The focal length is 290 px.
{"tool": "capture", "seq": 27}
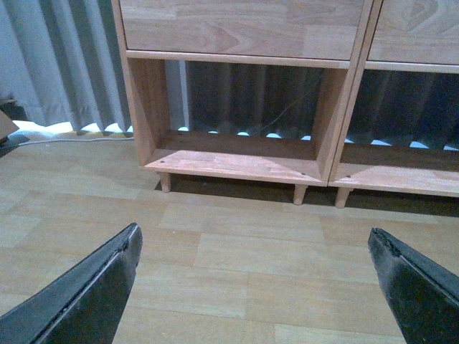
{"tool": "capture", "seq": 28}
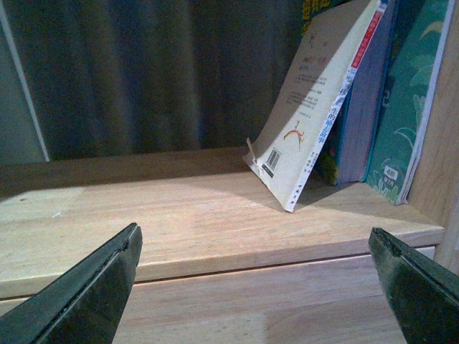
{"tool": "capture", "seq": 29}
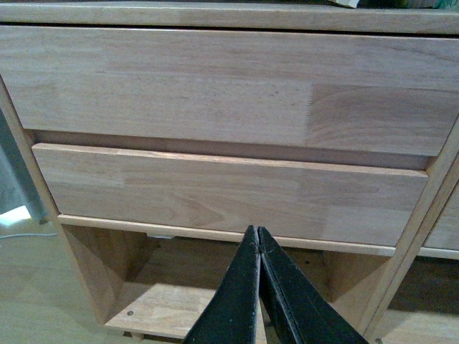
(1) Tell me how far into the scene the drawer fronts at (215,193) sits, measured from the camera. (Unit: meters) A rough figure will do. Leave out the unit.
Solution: 0.41
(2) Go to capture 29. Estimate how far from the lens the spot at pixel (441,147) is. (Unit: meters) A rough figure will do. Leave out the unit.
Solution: 0.33
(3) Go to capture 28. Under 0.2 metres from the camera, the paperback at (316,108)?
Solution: no
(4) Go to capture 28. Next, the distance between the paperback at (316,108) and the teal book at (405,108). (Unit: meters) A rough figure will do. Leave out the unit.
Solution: 0.08
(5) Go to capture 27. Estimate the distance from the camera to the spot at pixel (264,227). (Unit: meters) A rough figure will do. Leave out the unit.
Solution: 0.91
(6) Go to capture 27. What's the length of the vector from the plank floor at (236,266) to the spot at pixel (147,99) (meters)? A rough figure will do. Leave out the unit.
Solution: 0.59
